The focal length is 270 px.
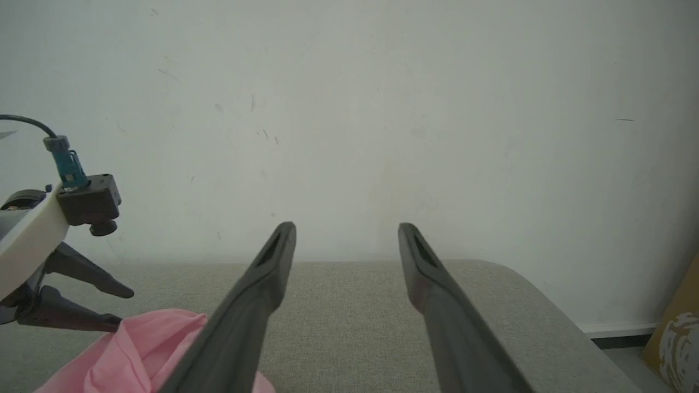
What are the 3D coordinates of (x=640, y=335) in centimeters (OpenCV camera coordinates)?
(75.6, 36.0, 64.6)

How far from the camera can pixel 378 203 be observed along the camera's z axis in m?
0.55

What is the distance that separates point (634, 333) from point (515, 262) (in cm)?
42.6

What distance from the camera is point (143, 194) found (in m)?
0.55

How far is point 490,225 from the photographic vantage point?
565 mm

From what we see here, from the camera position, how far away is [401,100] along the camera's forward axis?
0.48 meters

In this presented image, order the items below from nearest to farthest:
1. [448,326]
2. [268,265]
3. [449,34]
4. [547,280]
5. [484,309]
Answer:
[448,326] < [268,265] < [484,309] < [449,34] < [547,280]

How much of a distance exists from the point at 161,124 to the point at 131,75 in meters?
0.10

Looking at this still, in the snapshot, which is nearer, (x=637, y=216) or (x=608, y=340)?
(x=637, y=216)

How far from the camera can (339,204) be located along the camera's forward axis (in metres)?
0.55

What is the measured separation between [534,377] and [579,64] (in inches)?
20.10

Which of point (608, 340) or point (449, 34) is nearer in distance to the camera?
point (449, 34)

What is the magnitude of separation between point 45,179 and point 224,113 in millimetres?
433

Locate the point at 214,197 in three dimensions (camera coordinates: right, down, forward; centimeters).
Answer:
(-27.3, 0.4, 54.9)

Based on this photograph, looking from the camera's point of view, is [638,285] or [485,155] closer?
[485,155]

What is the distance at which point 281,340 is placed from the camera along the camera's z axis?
294mm

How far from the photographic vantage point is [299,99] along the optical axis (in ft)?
1.57

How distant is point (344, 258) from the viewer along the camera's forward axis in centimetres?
59.5

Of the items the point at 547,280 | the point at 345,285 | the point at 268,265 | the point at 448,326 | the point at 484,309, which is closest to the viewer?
the point at 448,326

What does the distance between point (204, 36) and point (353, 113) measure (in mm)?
283

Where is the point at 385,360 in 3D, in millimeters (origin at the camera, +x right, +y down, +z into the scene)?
(38, 167, 270)

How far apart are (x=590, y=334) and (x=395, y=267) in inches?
24.92

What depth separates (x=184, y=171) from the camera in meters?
0.53
